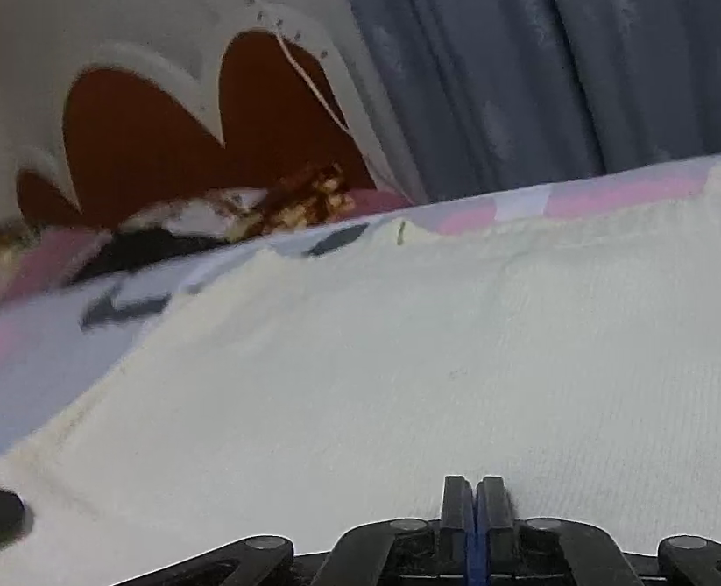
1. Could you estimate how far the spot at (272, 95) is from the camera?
1360mm.
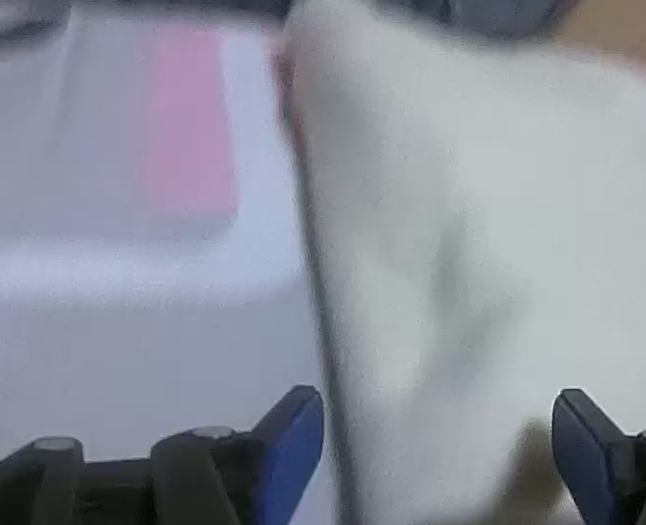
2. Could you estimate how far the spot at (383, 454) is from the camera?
178mm.
